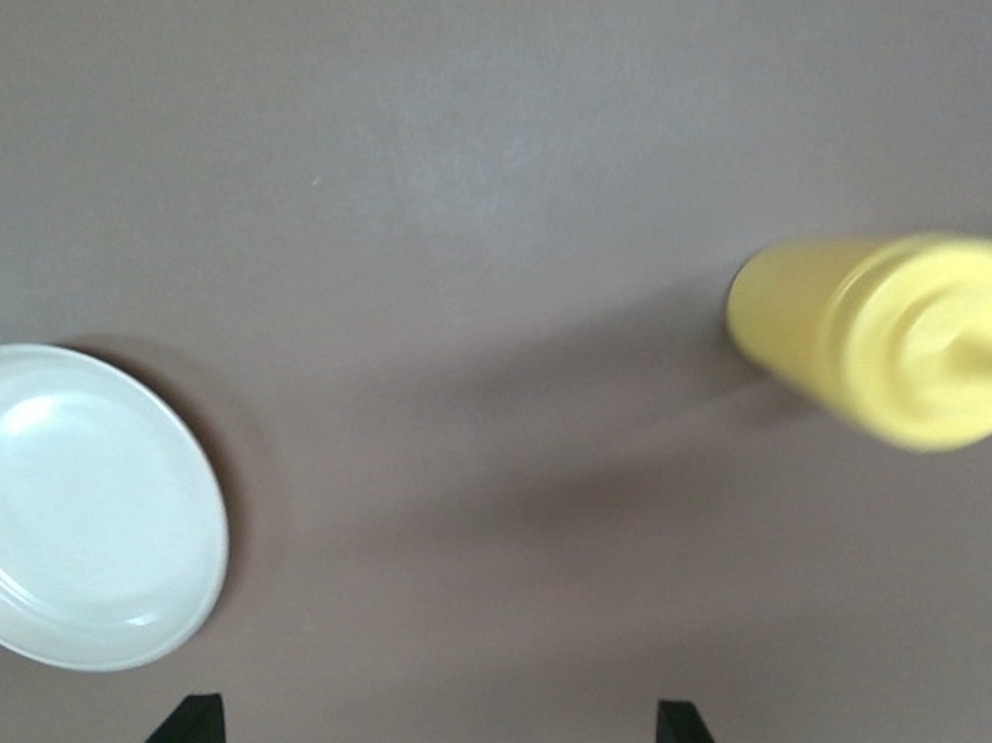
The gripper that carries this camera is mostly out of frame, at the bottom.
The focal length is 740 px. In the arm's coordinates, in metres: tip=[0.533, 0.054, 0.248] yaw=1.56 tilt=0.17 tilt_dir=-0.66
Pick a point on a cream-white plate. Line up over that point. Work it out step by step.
Cream-white plate: at (59, 503)
Spot straight below the gripper: (517, 444)
Offset right in the picture ≈ -0.276 m
Offset up in the picture ≈ -0.040 m
Picture right, in the arm's axes = (cos(yaw), sin(yaw)) = (cos(1.56), sin(1.56)) = (0.011, 1.000)
Picture up, in the arm's axes = (-sin(yaw), cos(yaw)) = (-1.000, 0.011)
Move = offset right * picture right + offset up * picture up = -0.276 * (0.011, 1.000) + (-0.040) * (-1.000, 0.011) = (0.037, -0.276) m
New position = tip + move = (0.533, 0.054) + (0.037, -0.276) = (0.570, -0.222) m
Distance to move = sqrt(0.037^2 + (-0.276)^2) = 0.278 m
Lined up before moving (within 0.02 m)? 0.278 >= 0.02, so no
